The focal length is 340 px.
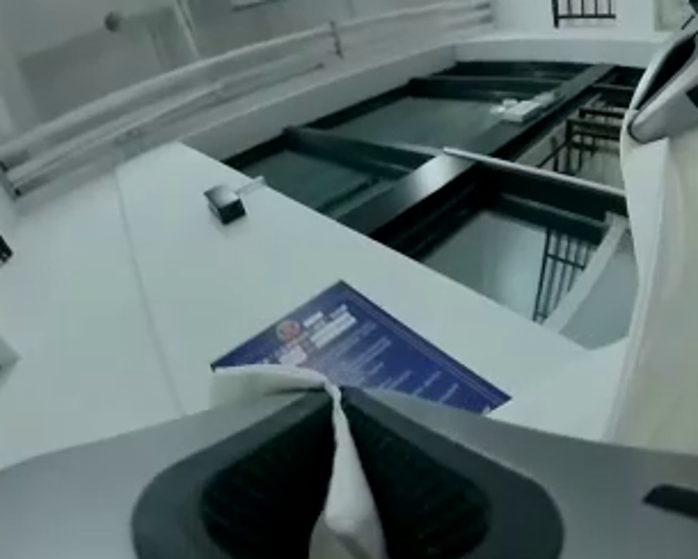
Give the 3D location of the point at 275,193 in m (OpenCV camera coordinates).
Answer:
(-0.250, -0.290, 1.134)

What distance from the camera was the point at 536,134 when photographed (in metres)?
1.772

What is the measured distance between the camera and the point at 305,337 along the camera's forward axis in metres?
0.612

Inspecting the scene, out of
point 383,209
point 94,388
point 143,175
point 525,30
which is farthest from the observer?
point 525,30

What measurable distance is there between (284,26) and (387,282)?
3678 millimetres

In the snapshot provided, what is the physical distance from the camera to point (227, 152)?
269.2 centimetres

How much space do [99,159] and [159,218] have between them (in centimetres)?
170.9

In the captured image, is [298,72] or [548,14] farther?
[548,14]

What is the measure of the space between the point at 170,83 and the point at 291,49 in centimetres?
125.1

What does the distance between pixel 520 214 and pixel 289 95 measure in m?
2.346

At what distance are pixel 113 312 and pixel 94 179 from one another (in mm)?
1974

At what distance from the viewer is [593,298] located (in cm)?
96.7

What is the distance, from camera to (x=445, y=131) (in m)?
2.525

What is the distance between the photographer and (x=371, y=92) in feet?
10.981

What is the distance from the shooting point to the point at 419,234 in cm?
140.1

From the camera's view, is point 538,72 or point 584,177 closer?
point 584,177

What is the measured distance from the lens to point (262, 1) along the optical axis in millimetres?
2781

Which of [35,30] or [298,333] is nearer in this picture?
[298,333]

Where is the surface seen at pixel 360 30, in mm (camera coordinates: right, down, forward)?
(151, -2714, 3208)

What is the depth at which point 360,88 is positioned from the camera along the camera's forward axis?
3.237 m

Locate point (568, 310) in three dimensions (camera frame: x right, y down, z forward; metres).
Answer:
(0.660, 0.109, 0.965)

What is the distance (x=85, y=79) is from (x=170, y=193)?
2465 mm

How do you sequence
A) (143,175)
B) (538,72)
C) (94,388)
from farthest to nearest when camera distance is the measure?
(538,72)
(143,175)
(94,388)
